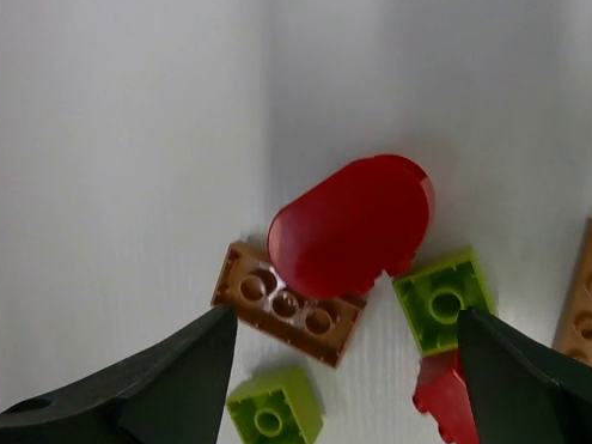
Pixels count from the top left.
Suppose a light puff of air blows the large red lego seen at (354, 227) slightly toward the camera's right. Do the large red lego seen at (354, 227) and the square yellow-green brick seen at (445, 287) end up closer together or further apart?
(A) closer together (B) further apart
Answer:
A
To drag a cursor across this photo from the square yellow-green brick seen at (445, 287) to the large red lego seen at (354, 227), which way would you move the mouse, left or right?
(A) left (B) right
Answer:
A
